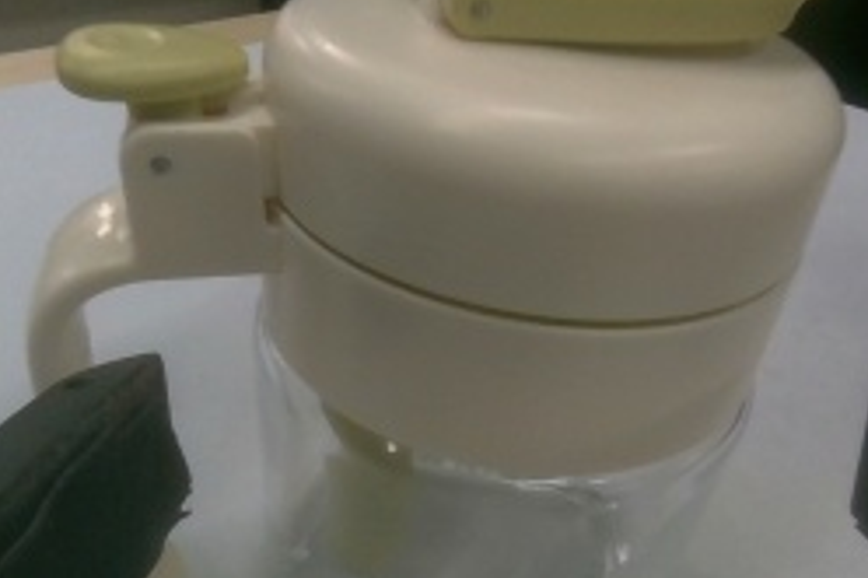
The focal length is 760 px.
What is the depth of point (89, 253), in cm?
9.8
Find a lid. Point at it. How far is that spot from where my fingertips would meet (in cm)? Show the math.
Where the fingertips would meet: at (506, 387), depth ≈ 11.4 cm
Lid: at (568, 180), depth ≈ 8.0 cm
Ahead = object depth - fingertip depth = 8.0 - 11.4 = -3.4 cm
Right of the fingertips ≈ 0.4 cm
Down from the fingertips ≈ -2.4 cm
Distance = √(ahead² + right² + down²) = √((-3.4)² + 0.4² + (-2.4)²) = 4.2 cm
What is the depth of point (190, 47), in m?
0.092
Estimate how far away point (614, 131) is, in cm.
8.1
